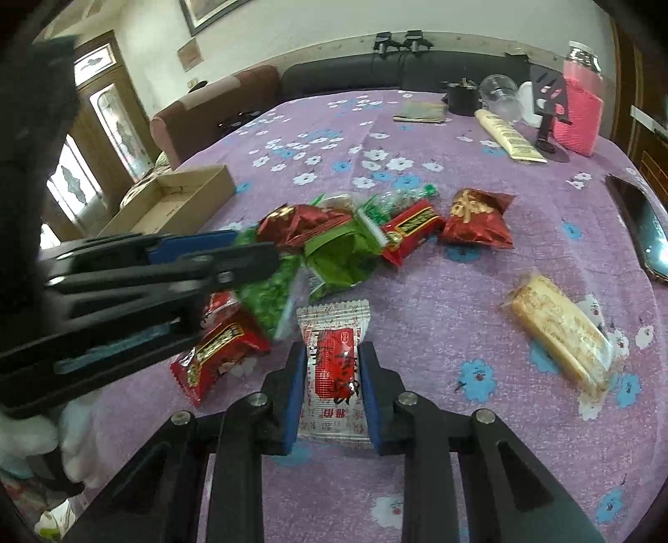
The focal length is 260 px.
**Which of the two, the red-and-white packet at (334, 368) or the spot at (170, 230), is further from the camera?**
the spot at (170, 230)

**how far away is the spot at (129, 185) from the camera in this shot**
86.1in

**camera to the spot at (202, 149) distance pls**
45.7in

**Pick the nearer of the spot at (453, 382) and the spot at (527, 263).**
the spot at (453, 382)

